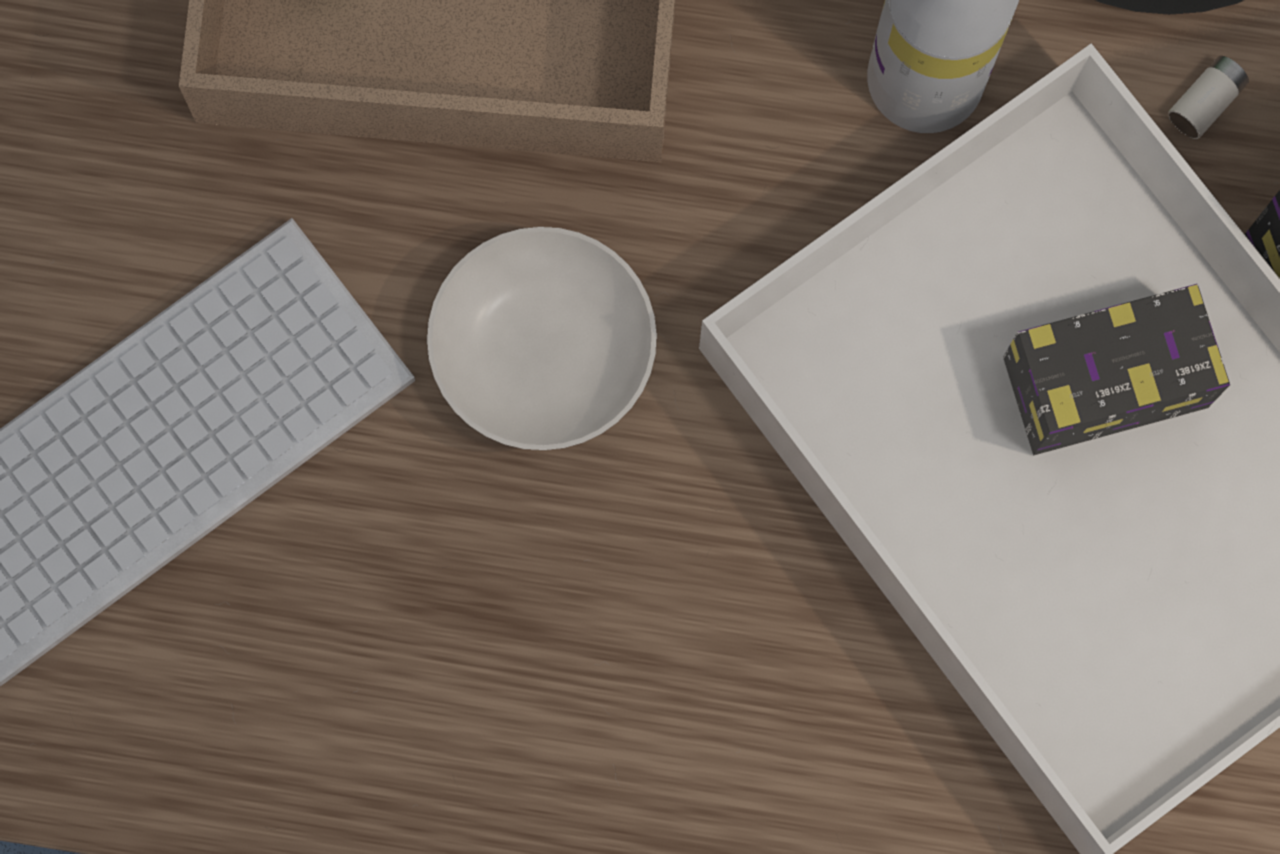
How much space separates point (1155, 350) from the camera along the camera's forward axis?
1768 mm

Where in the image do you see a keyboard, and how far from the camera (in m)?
(178,434), 1.811 m

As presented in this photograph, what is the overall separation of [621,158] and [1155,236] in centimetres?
34.4

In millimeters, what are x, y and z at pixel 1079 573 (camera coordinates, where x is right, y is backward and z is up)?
(274, -1811, -91)

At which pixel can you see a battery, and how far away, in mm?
(1208, 97), 1850 mm

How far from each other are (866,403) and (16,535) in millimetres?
536

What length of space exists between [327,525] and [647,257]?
0.27 metres

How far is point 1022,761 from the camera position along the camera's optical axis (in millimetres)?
1754

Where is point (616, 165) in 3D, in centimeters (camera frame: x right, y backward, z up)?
(-1.5, -186.5, 16.8)

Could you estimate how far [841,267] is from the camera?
6.068ft

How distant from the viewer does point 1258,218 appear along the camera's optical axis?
1813 mm

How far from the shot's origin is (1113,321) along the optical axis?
69.75 inches

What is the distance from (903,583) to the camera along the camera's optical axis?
1736 mm

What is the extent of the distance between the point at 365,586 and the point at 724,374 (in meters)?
0.26

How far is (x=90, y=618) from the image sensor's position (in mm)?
1799

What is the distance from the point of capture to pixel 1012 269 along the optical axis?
6.070ft
